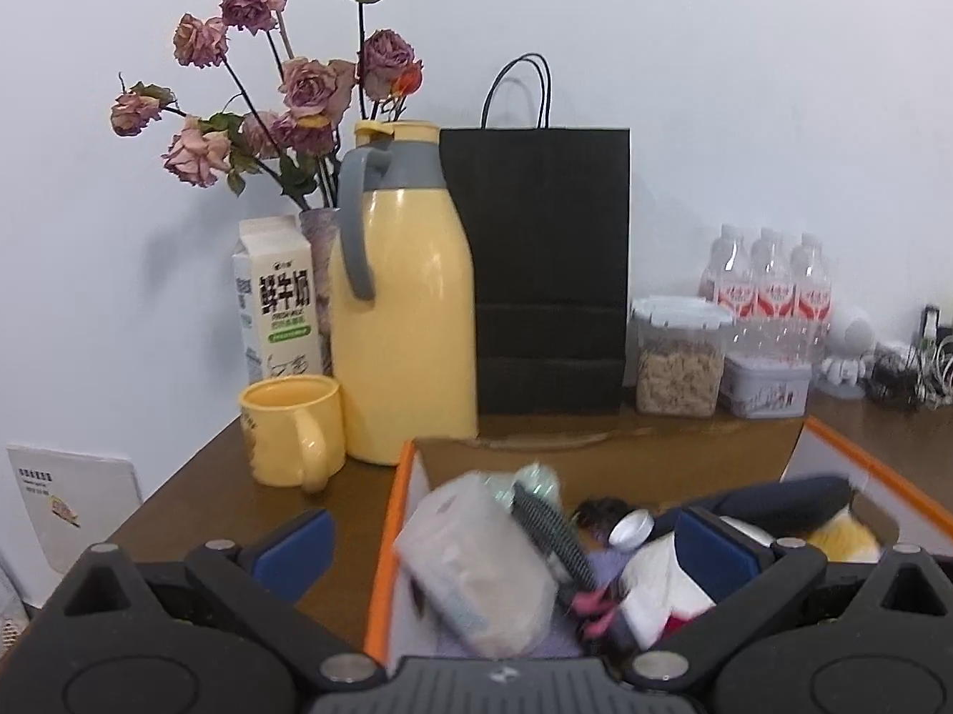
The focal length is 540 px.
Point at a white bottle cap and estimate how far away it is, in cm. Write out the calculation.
Location: (630, 529)
Edges: (614, 549), (650, 513)
Span in pixels = √((650 - 614)² + (549 - 513)²) = 51 px
True span ≈ 3.4 cm
Depth = focal length × true span / span in pixels = 540 × 3.4 / 51 = 36.0 cm
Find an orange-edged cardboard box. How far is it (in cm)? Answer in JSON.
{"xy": [385, 547], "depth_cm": 24.6}
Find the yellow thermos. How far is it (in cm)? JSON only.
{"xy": [403, 332], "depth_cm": 45.2}
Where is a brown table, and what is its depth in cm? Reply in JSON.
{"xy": [189, 504], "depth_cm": 40.2}
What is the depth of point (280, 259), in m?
0.515
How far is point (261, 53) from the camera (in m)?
0.587
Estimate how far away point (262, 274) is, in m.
0.505
